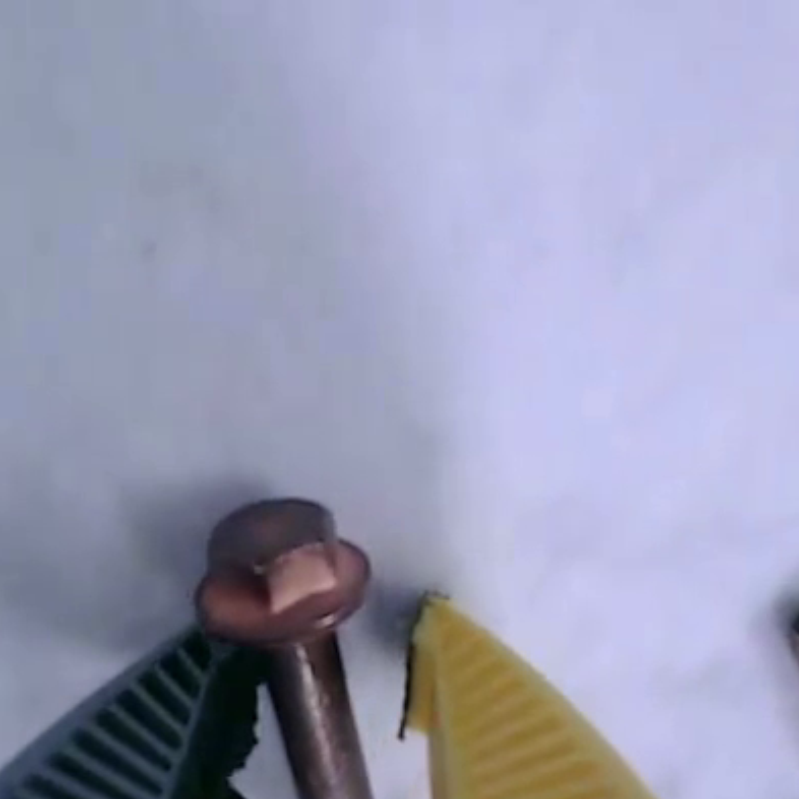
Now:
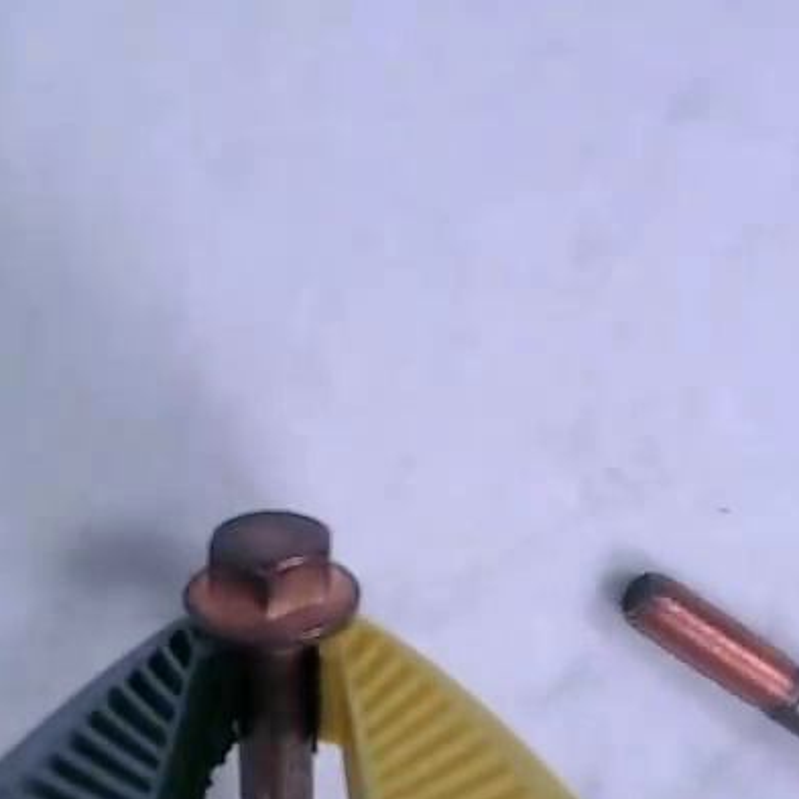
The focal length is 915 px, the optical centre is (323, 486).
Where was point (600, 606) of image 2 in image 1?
[767, 622]
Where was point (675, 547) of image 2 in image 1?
out of view
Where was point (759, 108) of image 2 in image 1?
out of view
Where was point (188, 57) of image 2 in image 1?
out of view
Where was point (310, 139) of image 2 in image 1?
out of view
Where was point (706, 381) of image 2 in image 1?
out of view
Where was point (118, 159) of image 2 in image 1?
out of view
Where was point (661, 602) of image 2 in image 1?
out of view
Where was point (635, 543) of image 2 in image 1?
out of view
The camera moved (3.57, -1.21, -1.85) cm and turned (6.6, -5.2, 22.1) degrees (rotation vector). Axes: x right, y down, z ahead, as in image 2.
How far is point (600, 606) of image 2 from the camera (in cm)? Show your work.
Same point in image 1: (767, 622)
Lens distortion: small
With the camera's turn undone = (767, 622) rotated by (-6.6, 5.2, -22.1) degrees = (921, 532)
Parallax in x = 921 - 600 = 321 px
Pixels from centre = 921 - 323 = 598 px
Depth = (focal length · move right - pixels from centre · move ahead) / parallax = (915 · 3.57 - 598 · (-1.85)) / 321 = (3266.55 - (-1106.3)) / 321 = 4372.85 / 321 = 13.6 cm
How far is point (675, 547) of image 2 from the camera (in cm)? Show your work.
Same point in image 1: out of view, so can't triangulate
Depth ≈ 13.7 cm
